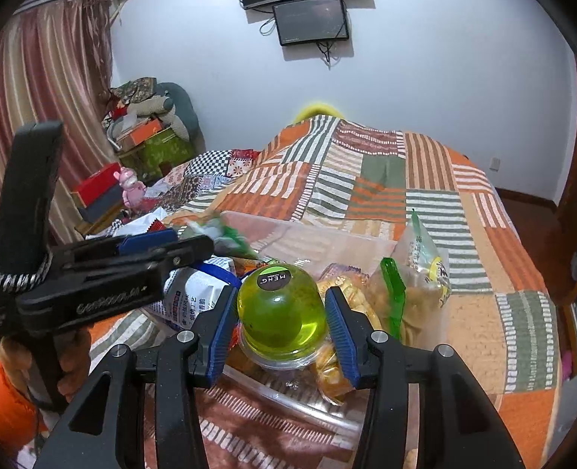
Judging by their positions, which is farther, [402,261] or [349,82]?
[349,82]

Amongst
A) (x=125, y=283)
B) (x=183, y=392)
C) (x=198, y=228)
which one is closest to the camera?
(x=183, y=392)

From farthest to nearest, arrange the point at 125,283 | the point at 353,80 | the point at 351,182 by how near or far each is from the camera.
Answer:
1. the point at 353,80
2. the point at 351,182
3. the point at 125,283

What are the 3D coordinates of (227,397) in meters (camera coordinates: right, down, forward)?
(-0.050, 0.138, 0.156)

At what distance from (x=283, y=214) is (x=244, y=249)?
0.843 feet

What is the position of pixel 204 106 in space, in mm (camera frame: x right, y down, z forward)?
(-601, -931, 1416)

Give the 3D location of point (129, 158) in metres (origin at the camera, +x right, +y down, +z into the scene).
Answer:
(-1.076, -0.526, 1.242)

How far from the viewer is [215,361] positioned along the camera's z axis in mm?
69

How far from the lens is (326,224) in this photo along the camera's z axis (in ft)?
1.357

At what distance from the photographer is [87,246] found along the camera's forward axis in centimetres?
12.6

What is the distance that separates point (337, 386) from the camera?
9.8 cm

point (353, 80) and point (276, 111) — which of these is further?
point (276, 111)

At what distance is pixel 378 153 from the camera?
1.703 ft

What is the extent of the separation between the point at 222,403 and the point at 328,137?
56.8 cm

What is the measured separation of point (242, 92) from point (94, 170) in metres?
1.210

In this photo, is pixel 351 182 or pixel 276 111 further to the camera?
pixel 276 111

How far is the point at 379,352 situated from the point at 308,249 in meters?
0.163

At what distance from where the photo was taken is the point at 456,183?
1.317 ft

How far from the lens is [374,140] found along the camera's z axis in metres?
0.561

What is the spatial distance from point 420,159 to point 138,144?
150.7 centimetres

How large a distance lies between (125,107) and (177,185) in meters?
1.107

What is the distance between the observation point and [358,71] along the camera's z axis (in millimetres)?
1045

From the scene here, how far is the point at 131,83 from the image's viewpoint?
1.247 m
